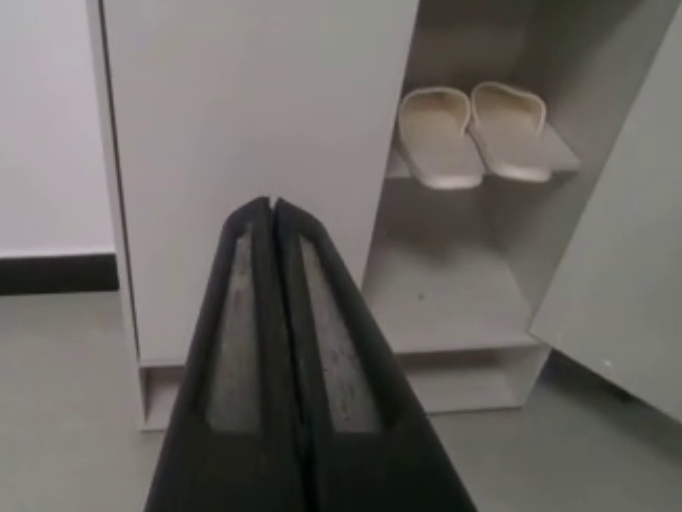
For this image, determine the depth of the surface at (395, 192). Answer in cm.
Roughly 109 centimeters from the viewpoint.
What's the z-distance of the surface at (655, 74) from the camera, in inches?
It's roughly 27 inches from the lens.
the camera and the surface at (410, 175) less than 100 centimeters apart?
Yes
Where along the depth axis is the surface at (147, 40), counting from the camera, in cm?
I'd estimate 52 centimeters.
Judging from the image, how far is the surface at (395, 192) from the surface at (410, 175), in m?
I get 0.31 meters.
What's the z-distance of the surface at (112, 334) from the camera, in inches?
39 inches or so.
